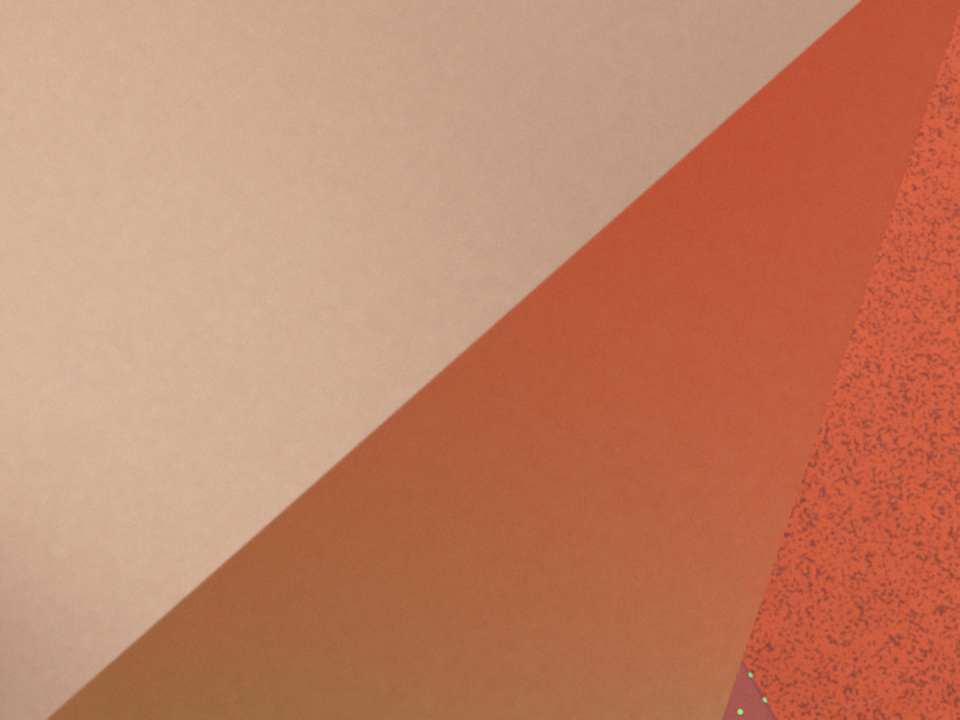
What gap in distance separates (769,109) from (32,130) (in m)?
0.118

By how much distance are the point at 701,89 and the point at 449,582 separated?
0.115 metres

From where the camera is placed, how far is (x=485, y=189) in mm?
338

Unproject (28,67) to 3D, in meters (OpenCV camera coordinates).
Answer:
(-0.072, -0.046, 0.348)

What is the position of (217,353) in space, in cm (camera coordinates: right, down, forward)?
(-3.9, -0.1, 32.7)

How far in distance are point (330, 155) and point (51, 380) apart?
0.055 m

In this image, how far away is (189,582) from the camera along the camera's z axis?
0.313 m

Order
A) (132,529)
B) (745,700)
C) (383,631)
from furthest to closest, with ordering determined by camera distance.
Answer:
1. (745,700)
2. (383,631)
3. (132,529)

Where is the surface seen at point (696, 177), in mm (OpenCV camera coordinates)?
(35, -29, 352)

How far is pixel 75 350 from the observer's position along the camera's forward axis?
0.328m

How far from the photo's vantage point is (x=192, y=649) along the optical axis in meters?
0.330

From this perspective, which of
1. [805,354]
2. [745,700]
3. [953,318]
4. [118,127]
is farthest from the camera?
[953,318]

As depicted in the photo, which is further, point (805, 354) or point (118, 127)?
point (805, 354)

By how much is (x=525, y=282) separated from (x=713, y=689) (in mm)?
467

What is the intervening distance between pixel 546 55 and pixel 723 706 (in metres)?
0.517

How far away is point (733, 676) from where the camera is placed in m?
0.789

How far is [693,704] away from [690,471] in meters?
0.281

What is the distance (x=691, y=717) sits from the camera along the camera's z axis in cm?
78.2

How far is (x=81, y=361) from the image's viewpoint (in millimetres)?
327

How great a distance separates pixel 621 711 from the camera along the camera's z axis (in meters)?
0.661

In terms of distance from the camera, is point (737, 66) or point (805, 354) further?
point (805, 354)

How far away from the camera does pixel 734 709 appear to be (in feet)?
2.980
